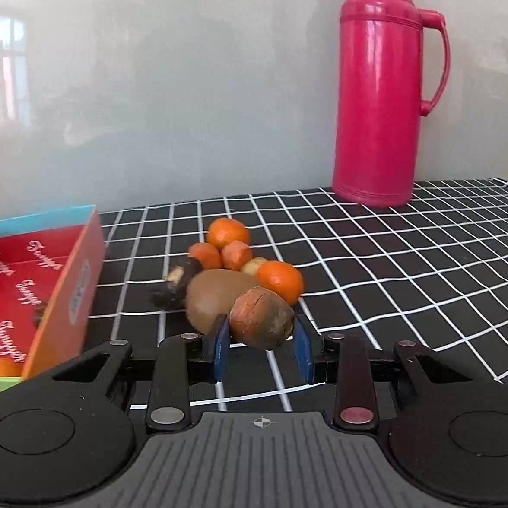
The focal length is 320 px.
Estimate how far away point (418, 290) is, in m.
0.282
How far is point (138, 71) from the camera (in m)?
0.408
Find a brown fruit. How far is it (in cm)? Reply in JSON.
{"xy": [213, 292], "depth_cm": 21.4}
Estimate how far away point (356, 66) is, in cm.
39.1
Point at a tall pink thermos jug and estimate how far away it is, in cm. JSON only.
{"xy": [381, 25], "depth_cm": 34.2}
